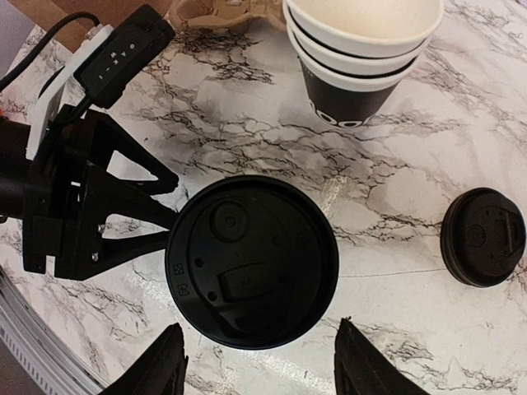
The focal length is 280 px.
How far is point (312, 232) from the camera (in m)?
0.132
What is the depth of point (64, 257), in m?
0.123
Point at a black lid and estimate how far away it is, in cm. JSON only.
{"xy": [251, 263], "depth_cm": 12.8}
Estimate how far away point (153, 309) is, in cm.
25.3
